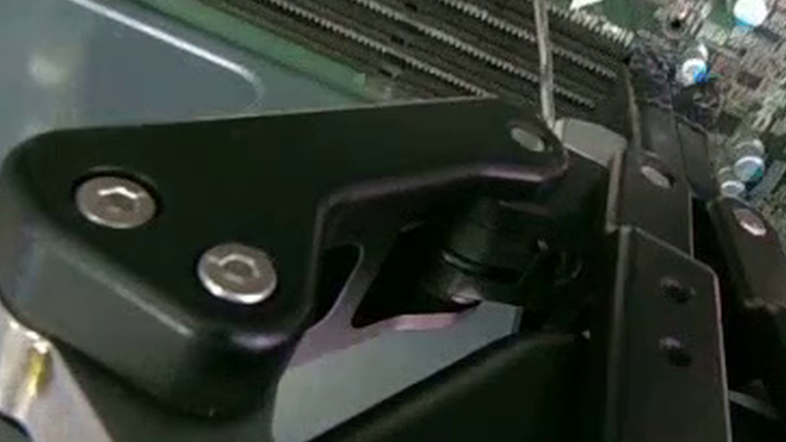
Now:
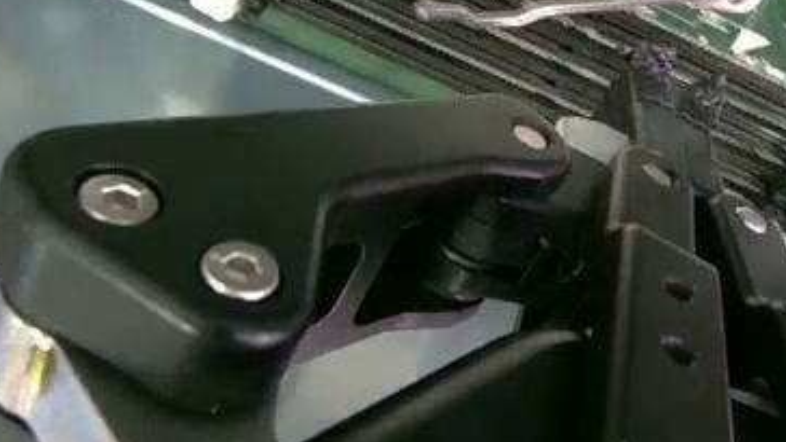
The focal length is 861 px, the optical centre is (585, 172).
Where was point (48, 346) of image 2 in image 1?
on the gripper
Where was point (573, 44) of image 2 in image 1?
[416, 2]
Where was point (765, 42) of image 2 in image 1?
out of view
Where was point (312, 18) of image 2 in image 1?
out of view
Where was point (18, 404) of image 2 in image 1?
on the gripper
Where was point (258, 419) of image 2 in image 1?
on the gripper
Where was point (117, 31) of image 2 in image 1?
out of view
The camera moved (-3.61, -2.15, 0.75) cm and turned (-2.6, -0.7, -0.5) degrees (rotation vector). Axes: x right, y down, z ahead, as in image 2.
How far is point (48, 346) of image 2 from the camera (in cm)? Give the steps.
Same point in image 1: it moves with the camera, so can't triangulate
Depth ≈ 7.0 cm
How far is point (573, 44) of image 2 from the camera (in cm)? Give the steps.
Same point in image 1: (416, 2)
Lens distortion: small
With the camera's turn undone = (416, 2) rotated by (2.6, 0.7, 0.5) degrees = (427, -40)
Parallax in x = 427 − 573 = -146 px
Pixels from centre = 427 − 585 = -158 px
Depth = (focal length × move right − pixels from centre × move ahead) ÷ parallax = (861 × (-3.61) − (-158) × 0.75) ÷ (-146) = (-3108.21 − (-118.5)) ÷ (-146) = -2989.71 ÷ (-146) = 20.5 cm
